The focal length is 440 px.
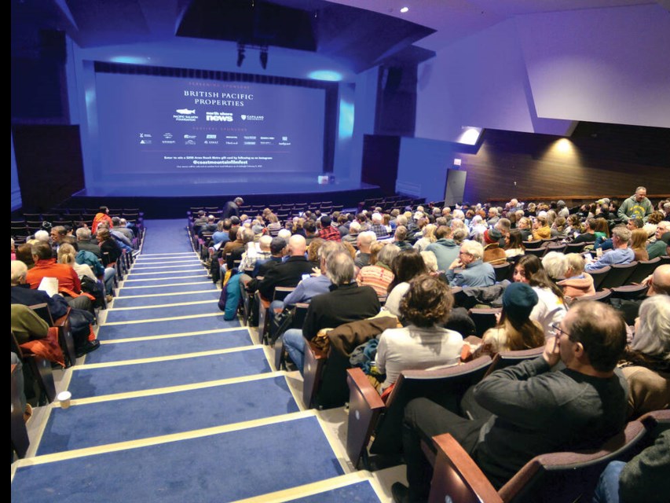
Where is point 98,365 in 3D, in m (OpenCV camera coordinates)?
(-1.90, 0.92, 3.59)

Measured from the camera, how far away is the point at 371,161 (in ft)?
61.2

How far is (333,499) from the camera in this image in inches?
81.6

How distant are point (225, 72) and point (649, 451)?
55.9 ft

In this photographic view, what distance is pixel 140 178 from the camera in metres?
16.0

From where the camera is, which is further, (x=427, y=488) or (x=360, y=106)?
(x=360, y=106)

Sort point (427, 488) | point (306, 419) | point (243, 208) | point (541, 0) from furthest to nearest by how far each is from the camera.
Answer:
1. point (243, 208)
2. point (541, 0)
3. point (306, 419)
4. point (427, 488)

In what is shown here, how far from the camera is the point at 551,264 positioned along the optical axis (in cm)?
321

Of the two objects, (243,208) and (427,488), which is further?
(243,208)

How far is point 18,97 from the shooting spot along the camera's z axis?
40.7 feet

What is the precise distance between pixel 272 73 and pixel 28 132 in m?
7.98

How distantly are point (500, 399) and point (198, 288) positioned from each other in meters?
5.58

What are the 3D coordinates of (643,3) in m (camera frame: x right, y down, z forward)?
(5.96, -4.78, 8.26)

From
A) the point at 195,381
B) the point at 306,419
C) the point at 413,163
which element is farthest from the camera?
the point at 413,163

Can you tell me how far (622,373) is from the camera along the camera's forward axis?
1633 millimetres

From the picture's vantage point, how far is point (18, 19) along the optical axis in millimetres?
10803

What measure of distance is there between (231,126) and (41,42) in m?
6.07

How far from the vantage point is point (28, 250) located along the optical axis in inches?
165

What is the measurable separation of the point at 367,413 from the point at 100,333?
3.40 m

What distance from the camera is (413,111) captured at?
17.0m

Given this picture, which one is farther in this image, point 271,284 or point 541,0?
point 541,0

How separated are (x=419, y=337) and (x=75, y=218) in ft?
37.9

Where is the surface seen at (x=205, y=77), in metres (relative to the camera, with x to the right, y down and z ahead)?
(-4.63, -6.22, 15.81)
